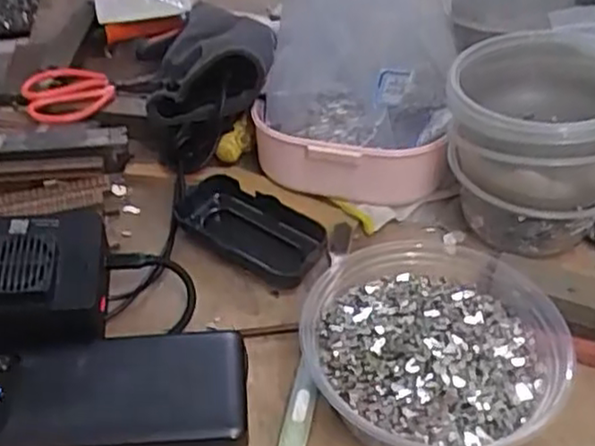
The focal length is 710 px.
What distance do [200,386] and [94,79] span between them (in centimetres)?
35.0

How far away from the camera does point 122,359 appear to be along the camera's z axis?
0.407 metres

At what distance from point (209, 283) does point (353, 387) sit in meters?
0.157

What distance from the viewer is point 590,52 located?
505 millimetres

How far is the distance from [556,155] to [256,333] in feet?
0.678

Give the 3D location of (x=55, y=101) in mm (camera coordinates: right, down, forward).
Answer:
(-208, -105, 603)

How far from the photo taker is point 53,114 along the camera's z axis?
1.959 feet

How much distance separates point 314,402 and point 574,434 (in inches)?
5.57

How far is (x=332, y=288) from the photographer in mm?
416

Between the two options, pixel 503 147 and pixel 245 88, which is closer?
pixel 503 147

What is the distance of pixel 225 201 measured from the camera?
0.527 metres

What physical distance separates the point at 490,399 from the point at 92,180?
0.346 metres

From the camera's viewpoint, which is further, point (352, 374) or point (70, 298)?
point (70, 298)

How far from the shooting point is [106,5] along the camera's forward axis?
2.414ft

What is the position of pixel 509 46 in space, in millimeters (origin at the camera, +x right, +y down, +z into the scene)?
(143, -120, 494)

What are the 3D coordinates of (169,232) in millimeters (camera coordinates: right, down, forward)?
(-94, 7, 515)

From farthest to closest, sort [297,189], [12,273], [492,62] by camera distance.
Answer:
[297,189], [492,62], [12,273]

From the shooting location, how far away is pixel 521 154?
0.430 meters

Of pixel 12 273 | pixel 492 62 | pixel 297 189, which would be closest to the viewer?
pixel 12 273

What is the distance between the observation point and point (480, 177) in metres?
0.468

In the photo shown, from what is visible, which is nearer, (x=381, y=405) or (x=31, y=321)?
(x=381, y=405)

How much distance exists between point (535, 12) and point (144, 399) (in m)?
0.400

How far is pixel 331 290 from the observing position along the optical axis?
1.360 ft
